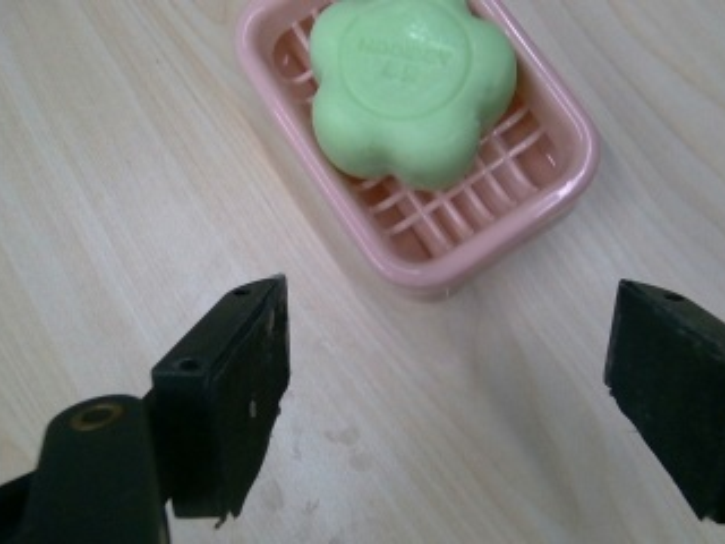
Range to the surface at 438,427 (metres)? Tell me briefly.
About 0.179 meters.

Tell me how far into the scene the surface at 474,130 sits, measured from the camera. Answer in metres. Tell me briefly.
Its depth is about 0.140 meters.

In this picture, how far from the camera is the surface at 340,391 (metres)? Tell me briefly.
0.186 meters, roughly.

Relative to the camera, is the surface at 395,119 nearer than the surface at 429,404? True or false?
true

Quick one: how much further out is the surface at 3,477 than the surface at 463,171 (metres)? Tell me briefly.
0.060 meters more distance.

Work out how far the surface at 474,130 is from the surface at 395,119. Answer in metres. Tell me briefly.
Around 0.023 meters.

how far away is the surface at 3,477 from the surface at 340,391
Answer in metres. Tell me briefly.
About 0.139 meters, straight-line.

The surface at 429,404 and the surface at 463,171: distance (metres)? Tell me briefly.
I get 0.087 meters.

